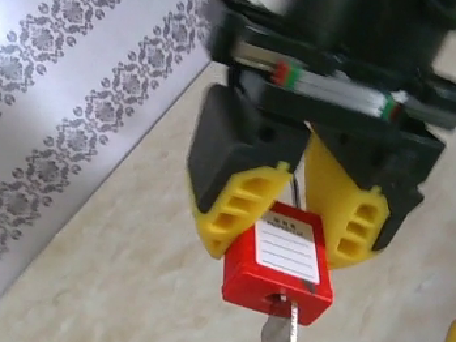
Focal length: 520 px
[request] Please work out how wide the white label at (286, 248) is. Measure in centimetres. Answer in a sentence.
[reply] The real-world width of the white label at (286, 248) is close to 2.7 centimetres.
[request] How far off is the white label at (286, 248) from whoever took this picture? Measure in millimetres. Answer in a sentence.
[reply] The white label at (286, 248) sits 201 millimetres from the camera.
